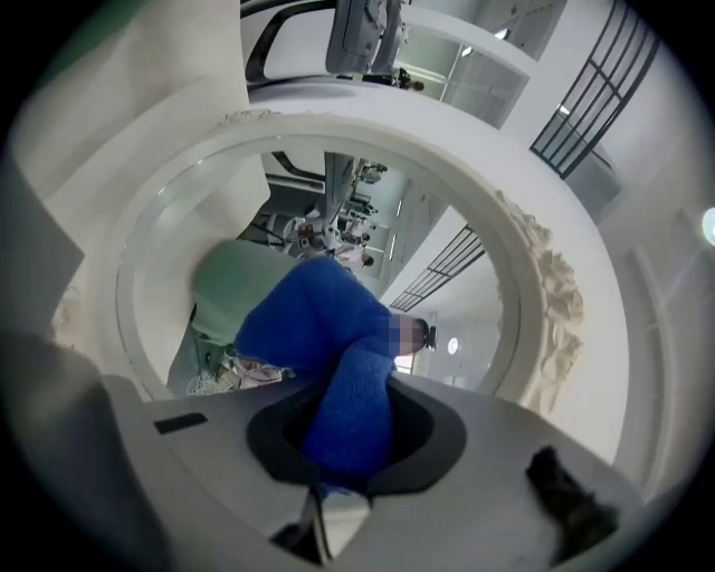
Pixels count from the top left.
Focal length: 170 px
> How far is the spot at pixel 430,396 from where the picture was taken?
About 0.067 metres
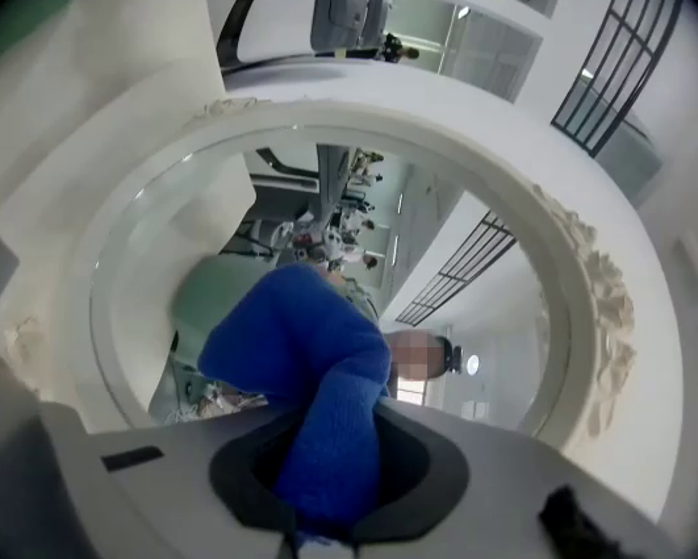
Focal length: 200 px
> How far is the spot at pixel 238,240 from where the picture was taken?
About 1.468 metres
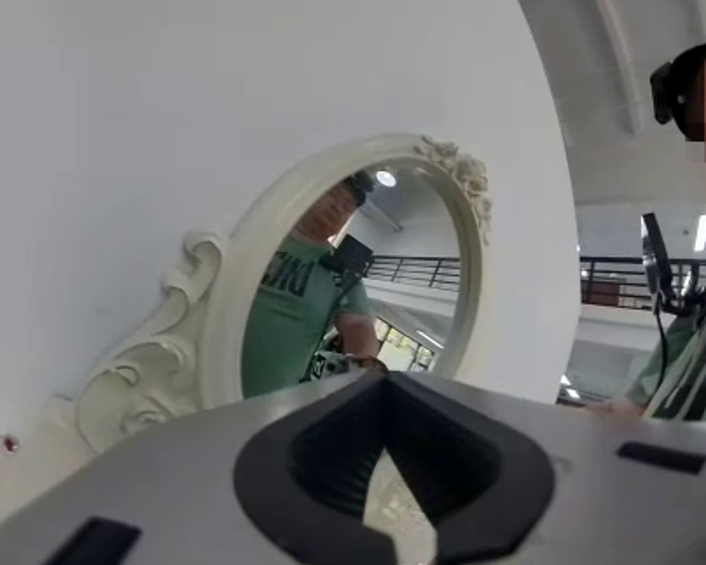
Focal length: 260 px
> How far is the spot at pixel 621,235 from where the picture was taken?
About 3.796 metres
